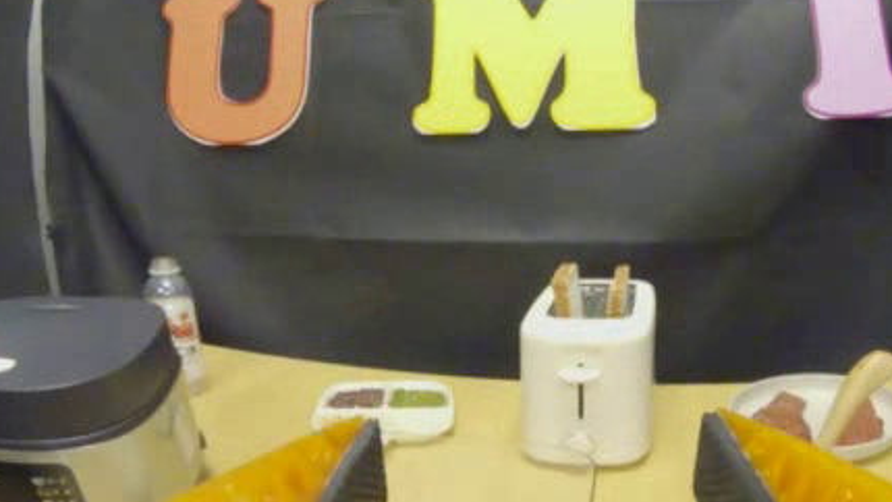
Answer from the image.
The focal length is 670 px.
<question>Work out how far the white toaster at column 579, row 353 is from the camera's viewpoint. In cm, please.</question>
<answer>About 57.8 centimetres</answer>
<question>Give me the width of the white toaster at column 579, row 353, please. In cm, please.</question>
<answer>About 12.1 centimetres</answer>
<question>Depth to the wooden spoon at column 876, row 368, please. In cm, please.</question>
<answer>About 39.6 centimetres</answer>
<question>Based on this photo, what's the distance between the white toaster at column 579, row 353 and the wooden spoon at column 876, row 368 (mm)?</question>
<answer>About 268 millimetres</answer>
